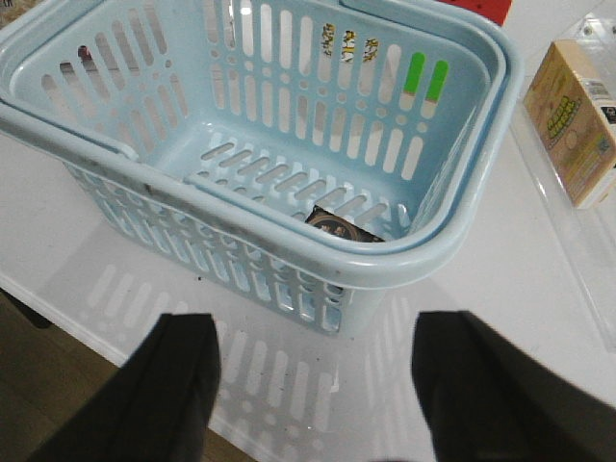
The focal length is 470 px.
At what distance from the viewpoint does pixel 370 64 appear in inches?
15.35

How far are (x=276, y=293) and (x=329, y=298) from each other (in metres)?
0.052

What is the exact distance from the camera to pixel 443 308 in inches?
16.14

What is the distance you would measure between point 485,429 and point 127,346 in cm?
35.9

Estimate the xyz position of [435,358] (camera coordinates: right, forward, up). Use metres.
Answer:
(0.026, 0.096, -0.028)

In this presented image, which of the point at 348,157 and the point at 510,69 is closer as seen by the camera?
the point at 510,69

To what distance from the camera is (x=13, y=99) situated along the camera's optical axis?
0.280m

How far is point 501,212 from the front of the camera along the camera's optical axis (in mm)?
470

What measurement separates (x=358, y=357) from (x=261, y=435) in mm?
95

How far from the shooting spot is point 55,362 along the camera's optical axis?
1.188 meters

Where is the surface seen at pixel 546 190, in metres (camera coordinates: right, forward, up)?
(0.245, 0.485, 0.030)

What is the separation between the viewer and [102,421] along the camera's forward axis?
0.254 ft

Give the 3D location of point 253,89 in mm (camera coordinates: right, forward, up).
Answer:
(-50, 462, 127)

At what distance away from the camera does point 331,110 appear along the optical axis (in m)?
0.429

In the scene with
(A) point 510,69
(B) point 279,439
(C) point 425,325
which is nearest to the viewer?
(C) point 425,325

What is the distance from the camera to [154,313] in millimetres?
402

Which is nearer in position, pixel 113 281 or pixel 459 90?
pixel 459 90

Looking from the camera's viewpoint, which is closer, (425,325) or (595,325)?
(425,325)

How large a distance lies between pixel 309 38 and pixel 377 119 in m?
0.091

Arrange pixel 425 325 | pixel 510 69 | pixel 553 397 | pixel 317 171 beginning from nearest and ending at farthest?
pixel 553 397 < pixel 425 325 < pixel 510 69 < pixel 317 171

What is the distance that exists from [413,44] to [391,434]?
0.289 metres

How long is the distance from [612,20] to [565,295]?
0.959 ft

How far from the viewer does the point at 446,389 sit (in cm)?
8.9
